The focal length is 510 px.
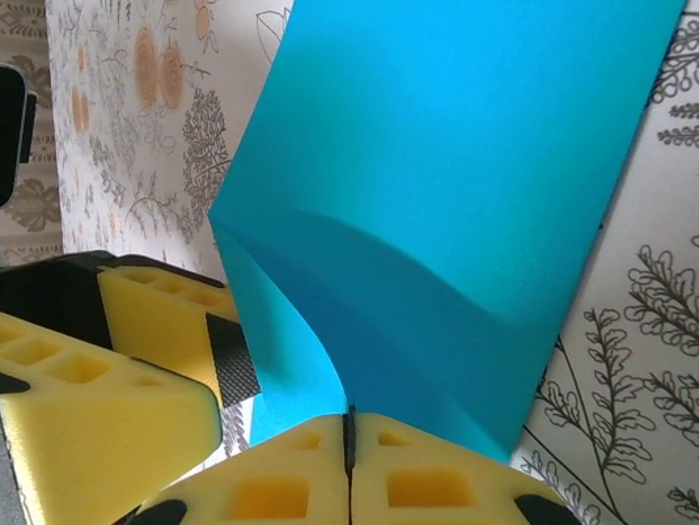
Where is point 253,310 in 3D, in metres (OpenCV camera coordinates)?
(-0.025, 0.013, 0.135)

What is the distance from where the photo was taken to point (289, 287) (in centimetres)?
12.8

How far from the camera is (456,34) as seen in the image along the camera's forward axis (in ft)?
0.30

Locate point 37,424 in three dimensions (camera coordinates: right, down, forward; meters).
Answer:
(-0.056, 0.029, 0.091)

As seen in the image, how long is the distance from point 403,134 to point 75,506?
0.10 meters

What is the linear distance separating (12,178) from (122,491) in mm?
104

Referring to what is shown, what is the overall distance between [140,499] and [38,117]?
62.1cm

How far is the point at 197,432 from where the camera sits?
0.352ft

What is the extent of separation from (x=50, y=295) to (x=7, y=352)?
5.9cm

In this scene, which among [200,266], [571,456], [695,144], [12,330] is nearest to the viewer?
[695,144]

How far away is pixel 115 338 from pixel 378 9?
0.12 m

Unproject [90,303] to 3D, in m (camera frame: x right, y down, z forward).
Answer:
(-0.082, 0.013, 0.160)

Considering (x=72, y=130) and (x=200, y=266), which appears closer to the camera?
(x=200, y=266)

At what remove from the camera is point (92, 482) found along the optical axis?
0.319 ft

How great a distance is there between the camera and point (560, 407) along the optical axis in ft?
0.29

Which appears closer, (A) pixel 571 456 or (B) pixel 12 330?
(A) pixel 571 456

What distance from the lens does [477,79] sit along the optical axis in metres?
0.09

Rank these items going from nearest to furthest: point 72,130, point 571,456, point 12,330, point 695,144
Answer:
point 695,144
point 571,456
point 12,330
point 72,130

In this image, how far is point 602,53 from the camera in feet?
0.24

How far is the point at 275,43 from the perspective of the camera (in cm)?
14.7

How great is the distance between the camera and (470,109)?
9.2 centimetres

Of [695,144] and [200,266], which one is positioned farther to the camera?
[200,266]
